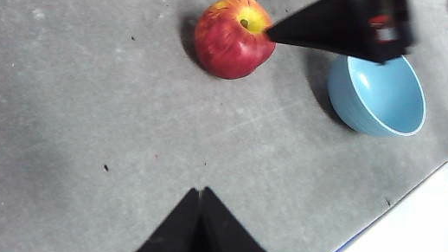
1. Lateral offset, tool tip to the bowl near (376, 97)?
Close to 21.7 cm right.
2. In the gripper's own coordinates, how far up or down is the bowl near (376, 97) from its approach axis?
It's 9.3 cm down in the gripper's frame.
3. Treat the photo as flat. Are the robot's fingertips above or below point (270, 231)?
The robot's fingertips appear above point (270, 231) in the photo.
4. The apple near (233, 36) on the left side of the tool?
no
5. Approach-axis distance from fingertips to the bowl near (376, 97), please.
35.7 cm in the pointing direction.
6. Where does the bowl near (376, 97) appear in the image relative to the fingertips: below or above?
In the image, the bowl near (376, 97) is above the fingertips.
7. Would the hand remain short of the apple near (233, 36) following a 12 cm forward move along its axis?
yes
